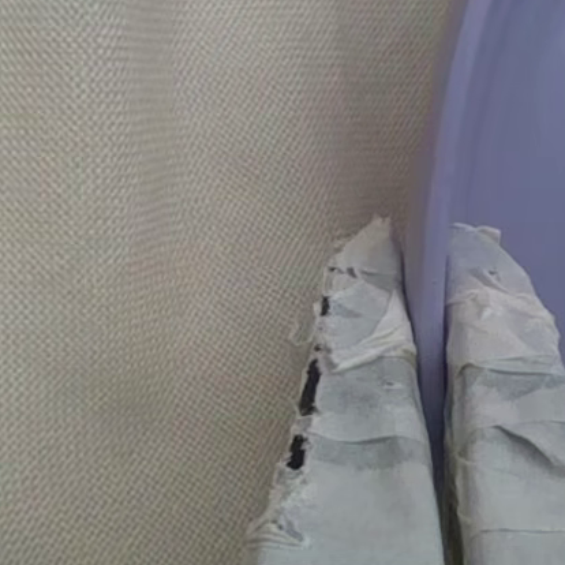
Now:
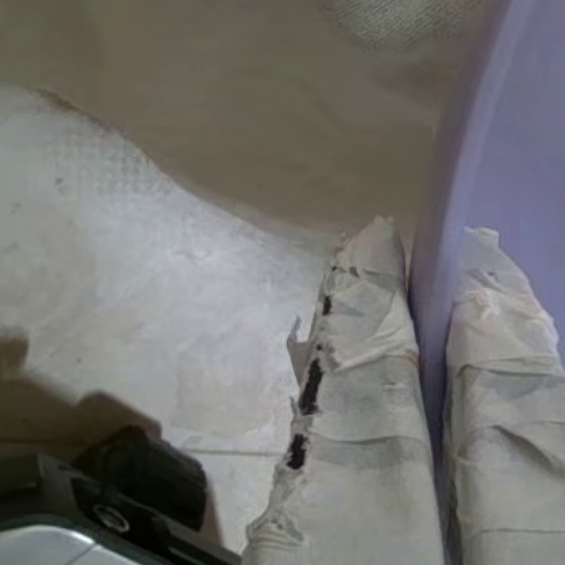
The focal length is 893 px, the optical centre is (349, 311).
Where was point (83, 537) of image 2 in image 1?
out of view
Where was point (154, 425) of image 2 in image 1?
out of view
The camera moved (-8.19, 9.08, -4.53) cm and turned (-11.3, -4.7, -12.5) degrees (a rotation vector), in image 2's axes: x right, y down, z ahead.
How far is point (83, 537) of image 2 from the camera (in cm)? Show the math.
In image 1: out of view, so can't triangulate
Depth by eye: about 42.3 cm
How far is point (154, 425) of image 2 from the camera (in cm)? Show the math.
In image 1: out of view, so can't triangulate
Depth by eye: about 68.0 cm
